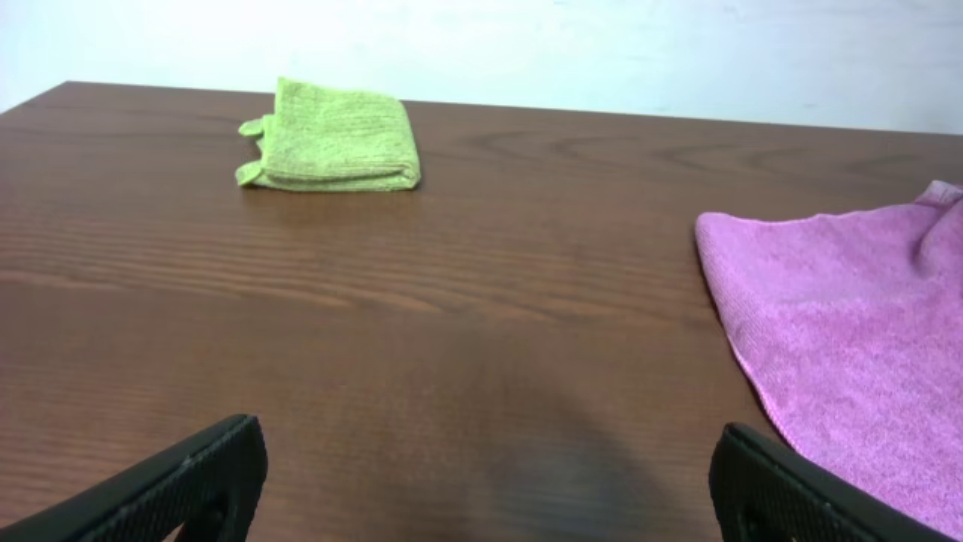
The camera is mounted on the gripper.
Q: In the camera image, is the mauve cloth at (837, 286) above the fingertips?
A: yes
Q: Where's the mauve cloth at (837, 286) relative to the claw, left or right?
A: right
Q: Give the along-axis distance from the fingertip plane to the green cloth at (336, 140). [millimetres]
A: 370 millimetres
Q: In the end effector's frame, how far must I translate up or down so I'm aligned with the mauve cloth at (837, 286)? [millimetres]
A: 92 millimetres down
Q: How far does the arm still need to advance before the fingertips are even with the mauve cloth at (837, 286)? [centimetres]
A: 24.2 centimetres
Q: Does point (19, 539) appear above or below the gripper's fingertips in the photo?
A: below
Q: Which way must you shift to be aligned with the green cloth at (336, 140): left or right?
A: left
